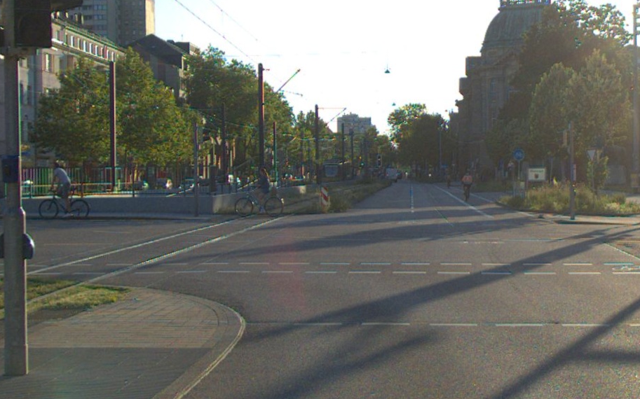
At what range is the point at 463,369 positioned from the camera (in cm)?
914

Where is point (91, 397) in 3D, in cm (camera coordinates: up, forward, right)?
(-129, 798, -154)

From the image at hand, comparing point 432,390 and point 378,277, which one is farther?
point 378,277

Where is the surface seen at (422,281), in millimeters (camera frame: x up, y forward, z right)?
(-1141, 16515, 1494)

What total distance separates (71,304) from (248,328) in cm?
305

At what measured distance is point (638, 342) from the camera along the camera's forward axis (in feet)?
33.8

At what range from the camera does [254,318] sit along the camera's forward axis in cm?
1245

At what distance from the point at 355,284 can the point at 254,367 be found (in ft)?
23.1

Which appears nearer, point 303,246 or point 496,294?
point 496,294

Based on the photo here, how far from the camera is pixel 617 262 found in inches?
764

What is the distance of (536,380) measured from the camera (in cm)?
840

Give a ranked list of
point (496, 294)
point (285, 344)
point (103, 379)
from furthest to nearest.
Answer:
point (496, 294) > point (285, 344) > point (103, 379)

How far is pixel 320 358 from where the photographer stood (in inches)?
380

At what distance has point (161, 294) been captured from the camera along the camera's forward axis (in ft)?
49.4

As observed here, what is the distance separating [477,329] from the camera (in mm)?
11405

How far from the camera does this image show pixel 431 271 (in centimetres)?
1834

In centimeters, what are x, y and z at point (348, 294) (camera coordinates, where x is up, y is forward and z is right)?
(-117, 1468, 37)

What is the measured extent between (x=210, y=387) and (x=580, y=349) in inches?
136

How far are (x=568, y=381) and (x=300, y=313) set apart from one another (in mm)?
4822

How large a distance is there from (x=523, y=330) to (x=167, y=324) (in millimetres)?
3645

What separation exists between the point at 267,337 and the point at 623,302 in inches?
190

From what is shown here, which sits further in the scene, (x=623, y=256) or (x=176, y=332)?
(x=623, y=256)

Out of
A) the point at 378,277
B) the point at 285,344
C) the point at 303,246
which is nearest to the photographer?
the point at 285,344
